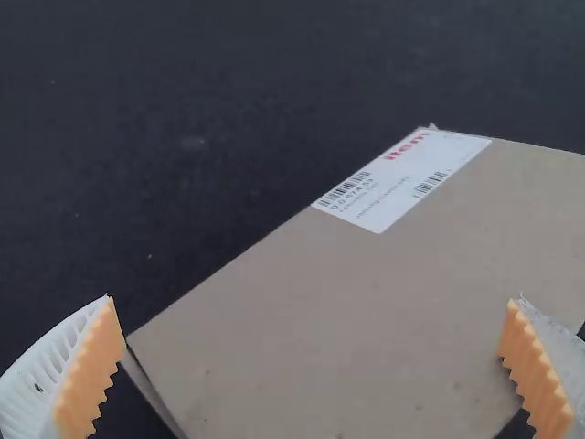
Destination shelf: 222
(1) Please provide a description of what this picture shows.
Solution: A brown cardboard box bearing a white label with barcodes lies on a dark surface between two gripper fingers with orange ridged pads.
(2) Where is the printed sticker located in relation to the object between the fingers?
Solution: On top of it, near an edge
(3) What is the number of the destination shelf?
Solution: 222
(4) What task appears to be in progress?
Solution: Apparently grasping or handling a package
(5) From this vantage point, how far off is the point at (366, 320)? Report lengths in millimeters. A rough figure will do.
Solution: The point at (366, 320) sits about 164 millimeters away.
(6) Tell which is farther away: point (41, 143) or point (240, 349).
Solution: That would be point (41, 143).
